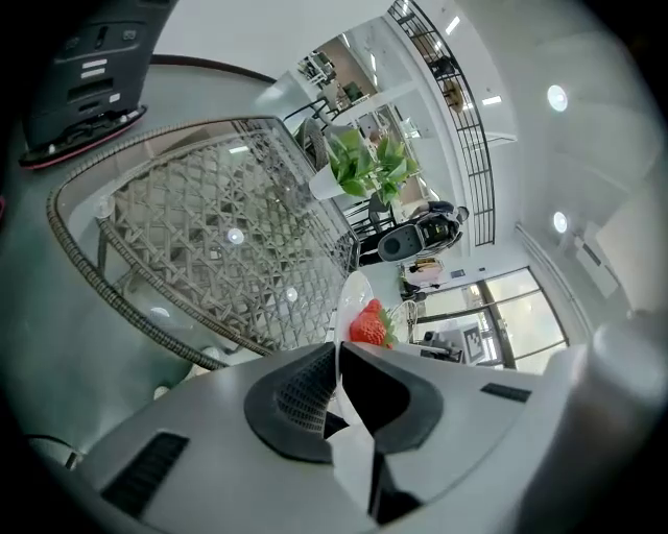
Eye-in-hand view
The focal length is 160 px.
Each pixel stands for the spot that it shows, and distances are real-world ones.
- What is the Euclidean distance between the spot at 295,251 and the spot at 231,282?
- ~175 millimeters
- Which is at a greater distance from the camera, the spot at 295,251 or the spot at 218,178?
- The spot at 295,251
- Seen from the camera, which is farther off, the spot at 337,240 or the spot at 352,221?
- The spot at 352,221
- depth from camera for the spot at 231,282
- ~220 millimeters
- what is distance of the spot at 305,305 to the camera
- ~351 millimeters
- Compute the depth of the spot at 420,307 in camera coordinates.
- ~4732 millimeters
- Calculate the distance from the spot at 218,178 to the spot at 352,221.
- ~2254 millimeters
